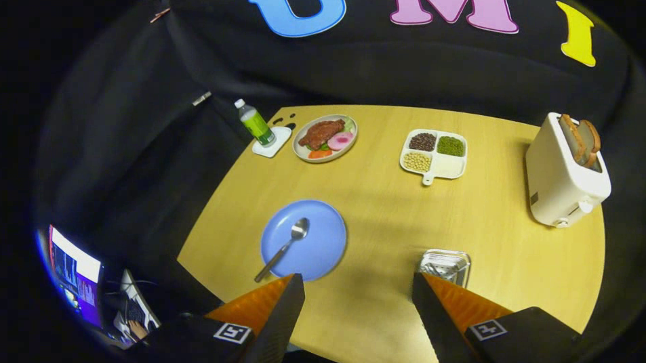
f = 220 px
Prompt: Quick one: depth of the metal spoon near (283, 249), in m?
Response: Depth: 0.448 m.

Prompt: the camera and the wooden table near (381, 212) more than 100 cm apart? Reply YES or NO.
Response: NO

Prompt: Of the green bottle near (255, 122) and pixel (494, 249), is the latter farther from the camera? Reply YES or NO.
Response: NO

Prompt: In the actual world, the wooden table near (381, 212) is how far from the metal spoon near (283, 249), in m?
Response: Close to 0.228 m.

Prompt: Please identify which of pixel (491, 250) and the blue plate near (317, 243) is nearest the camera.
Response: Pixel (491, 250) sits closer.

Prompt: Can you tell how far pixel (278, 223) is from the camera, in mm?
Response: Roughly 505 mm from the viewpoint.

